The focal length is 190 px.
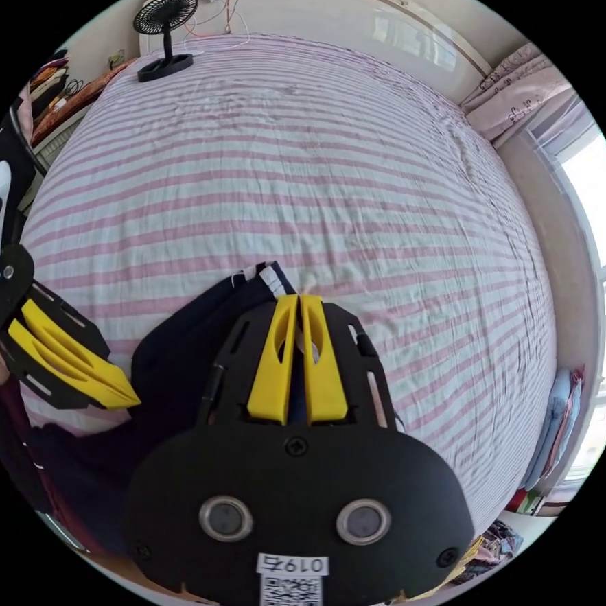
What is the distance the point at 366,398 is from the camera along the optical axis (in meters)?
0.06

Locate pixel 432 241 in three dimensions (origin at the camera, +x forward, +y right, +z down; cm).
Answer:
(22.8, 18.1, -8.4)

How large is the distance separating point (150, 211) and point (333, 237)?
193 millimetres

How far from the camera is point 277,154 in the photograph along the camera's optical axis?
190mm

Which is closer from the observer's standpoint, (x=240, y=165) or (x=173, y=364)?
(x=173, y=364)

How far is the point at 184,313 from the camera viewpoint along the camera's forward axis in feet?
0.46

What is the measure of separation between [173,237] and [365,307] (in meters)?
0.20

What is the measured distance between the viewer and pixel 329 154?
0.21 metres

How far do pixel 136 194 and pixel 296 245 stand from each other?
7.59 inches

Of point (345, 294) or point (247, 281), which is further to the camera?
point (345, 294)

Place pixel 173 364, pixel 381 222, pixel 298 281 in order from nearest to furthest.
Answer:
pixel 173 364, pixel 298 281, pixel 381 222

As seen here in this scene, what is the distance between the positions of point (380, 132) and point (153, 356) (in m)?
0.46

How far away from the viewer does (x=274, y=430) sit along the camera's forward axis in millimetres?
49

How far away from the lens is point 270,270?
16.1 cm

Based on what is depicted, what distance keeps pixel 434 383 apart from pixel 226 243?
27.4cm

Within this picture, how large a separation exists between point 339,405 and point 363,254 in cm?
16.6

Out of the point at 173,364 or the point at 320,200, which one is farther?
the point at 320,200

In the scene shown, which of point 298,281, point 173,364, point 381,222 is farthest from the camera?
point 381,222

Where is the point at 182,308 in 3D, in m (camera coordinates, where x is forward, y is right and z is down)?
(0.139, -0.098, 0.005)

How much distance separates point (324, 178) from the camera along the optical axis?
20.0cm

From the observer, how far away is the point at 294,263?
17.5 centimetres

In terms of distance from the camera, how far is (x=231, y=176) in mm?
171

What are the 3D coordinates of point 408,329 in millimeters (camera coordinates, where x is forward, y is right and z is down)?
(194, 116, 29)
